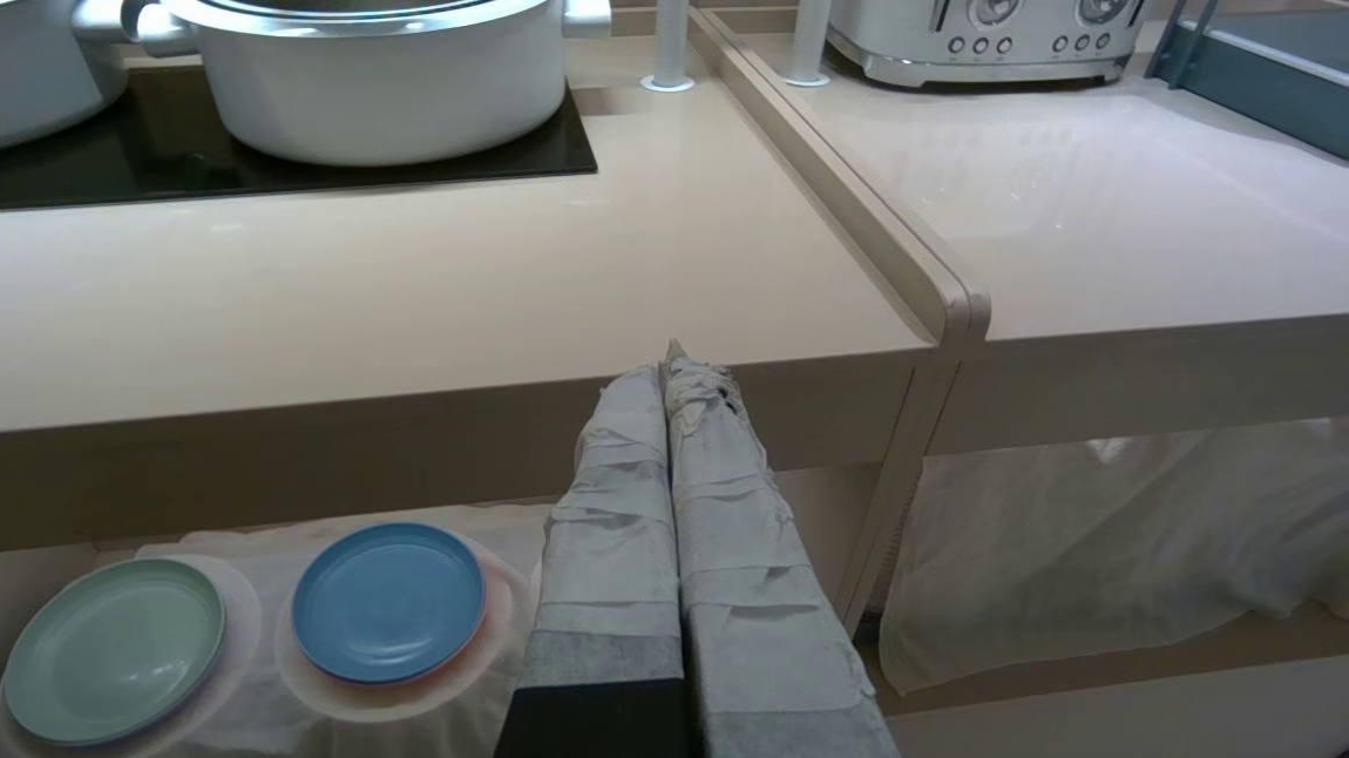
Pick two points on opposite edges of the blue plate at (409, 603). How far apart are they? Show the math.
Physical size: about 19.1 cm
Opposite edges: (293, 603), (483, 603)
Size in the image = 483 - 293 = 190 px
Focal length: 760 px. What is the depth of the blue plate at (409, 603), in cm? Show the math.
Distance from the camera = focal length * physical size / size in the image = 760 * 19.1 / 190 = 76.4 cm
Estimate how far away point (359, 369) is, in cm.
41.5
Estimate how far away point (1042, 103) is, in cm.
74.4
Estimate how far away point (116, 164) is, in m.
0.629
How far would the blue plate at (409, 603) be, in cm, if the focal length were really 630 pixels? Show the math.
Distance from the camera = focal length * physical size / size in the image = 630 * 19.1 / 190 = 63.3 cm
